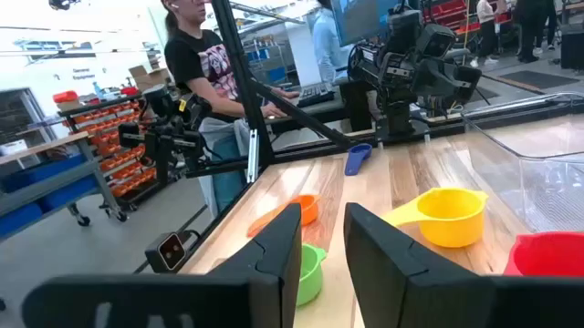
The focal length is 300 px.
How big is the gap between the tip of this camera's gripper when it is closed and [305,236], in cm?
35.9

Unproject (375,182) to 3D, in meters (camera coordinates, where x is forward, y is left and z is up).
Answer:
(0.571, -0.153, -0.034)

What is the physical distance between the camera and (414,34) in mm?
564

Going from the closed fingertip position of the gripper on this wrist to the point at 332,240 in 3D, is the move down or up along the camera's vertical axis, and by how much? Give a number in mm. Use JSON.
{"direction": "down", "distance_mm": 90}

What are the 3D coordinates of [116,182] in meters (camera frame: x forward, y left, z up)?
(3.386, 2.059, -0.201)

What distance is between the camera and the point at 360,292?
0.088m

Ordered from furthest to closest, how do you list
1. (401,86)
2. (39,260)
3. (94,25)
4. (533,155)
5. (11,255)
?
(94,25) > (11,255) > (39,260) > (401,86) > (533,155)

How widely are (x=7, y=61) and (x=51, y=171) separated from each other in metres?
1.833

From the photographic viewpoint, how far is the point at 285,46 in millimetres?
4568

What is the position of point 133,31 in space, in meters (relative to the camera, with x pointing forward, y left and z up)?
(4.382, 2.413, 1.994)

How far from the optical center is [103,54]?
4.175m

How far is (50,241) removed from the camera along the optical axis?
3.044m

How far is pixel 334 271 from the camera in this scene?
364 millimetres

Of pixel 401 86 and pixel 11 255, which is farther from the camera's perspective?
pixel 11 255

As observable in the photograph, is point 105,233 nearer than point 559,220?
No

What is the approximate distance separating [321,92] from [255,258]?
1.246 metres

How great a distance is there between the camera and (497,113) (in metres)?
0.689

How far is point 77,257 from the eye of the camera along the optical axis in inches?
100.00

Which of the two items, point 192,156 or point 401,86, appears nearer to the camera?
point 401,86

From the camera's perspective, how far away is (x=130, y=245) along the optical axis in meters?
2.518

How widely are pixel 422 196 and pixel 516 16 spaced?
535.9 centimetres

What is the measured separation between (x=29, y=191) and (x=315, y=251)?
120.24 inches

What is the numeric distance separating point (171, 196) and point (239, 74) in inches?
122.89

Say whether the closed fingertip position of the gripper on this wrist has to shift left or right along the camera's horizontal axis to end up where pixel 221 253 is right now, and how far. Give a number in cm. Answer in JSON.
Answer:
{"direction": "left", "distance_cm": 12.9}

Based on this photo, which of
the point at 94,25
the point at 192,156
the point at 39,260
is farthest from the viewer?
the point at 94,25

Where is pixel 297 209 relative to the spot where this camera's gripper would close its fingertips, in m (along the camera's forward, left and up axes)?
(-0.008, 0.010, 0.004)

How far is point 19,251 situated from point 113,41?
9.676ft
